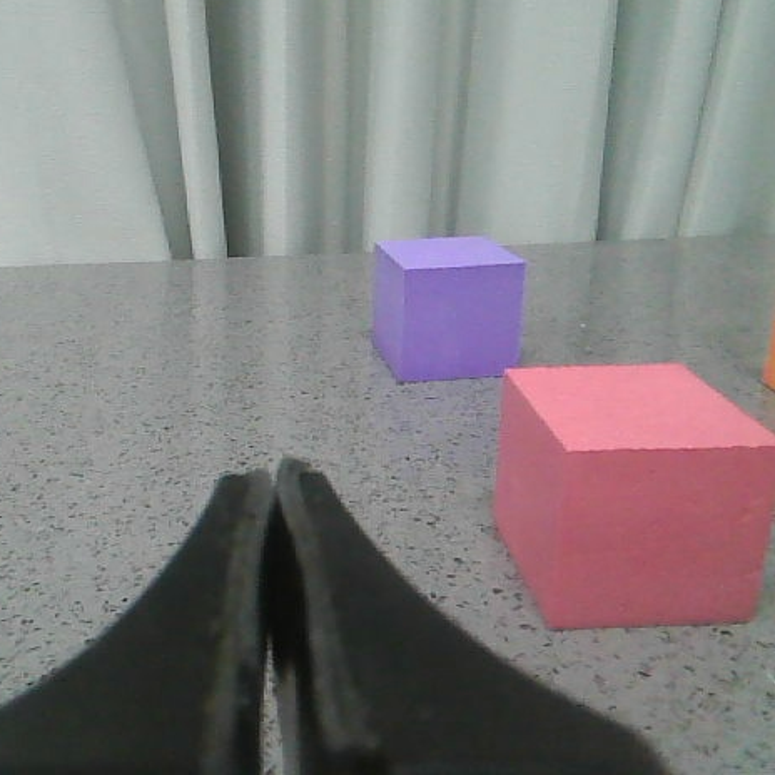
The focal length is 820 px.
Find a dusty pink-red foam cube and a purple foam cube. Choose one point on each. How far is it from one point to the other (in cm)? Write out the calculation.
Dusty pink-red foam cube: at (632, 493), depth ≈ 22.5 cm
Purple foam cube: at (448, 304), depth ≈ 40.0 cm
Offset in the image plane ≈ 6.0 cm
Depth offset = 40.0 - 22.5 = 17.5 cm
Distance = sqrt(offset in the image plane^2 + depth offset^2) = sqrt(6.0^2 + 17.5^2) = 18.5 cm
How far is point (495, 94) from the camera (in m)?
0.651
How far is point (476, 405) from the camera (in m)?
0.386
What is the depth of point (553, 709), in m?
0.064
